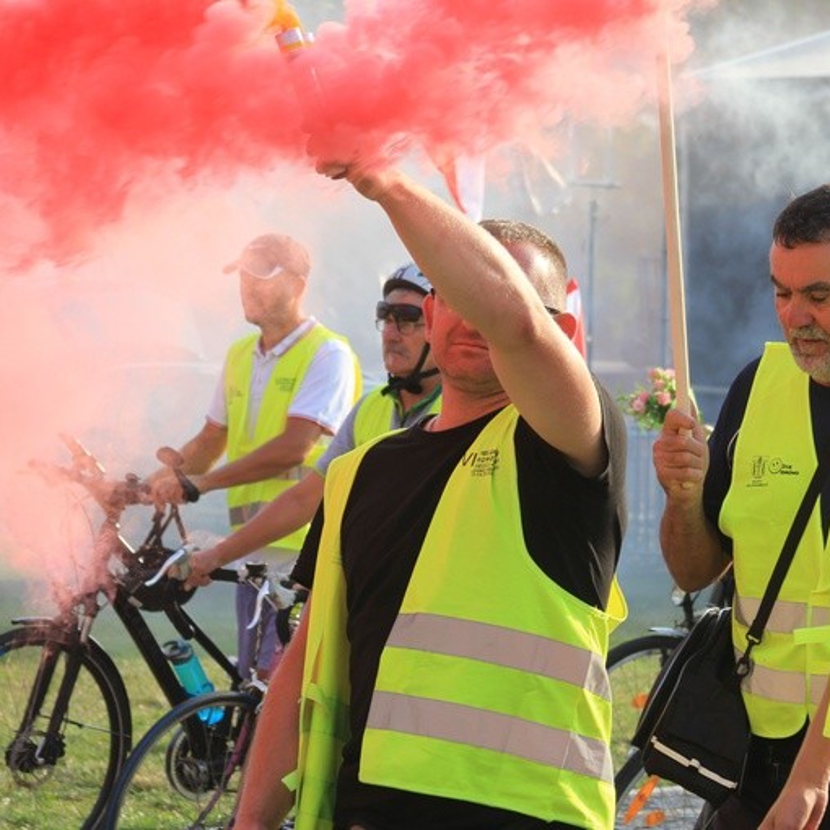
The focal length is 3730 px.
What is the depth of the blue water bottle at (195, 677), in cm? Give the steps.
Endpoints: (171, 640), (216, 724)
Real size ≈ 36.4 cm
Apparent size = √((216 - 171)² + (724 - 640)²) = 95 px
Depth = focal length · real size / apparent size = 3730 · 36.4 / 95 = 1429.2 cm
